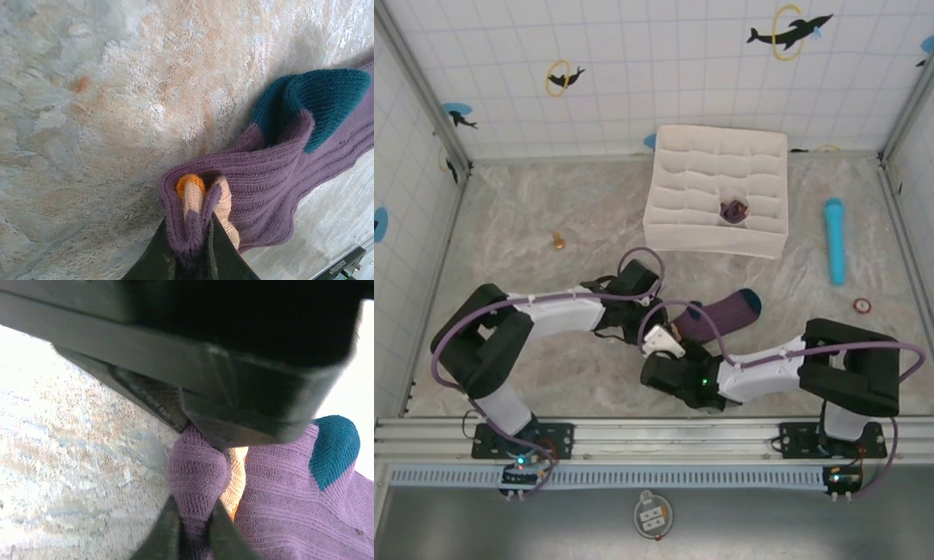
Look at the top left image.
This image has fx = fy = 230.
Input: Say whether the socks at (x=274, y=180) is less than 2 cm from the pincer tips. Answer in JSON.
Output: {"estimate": false}
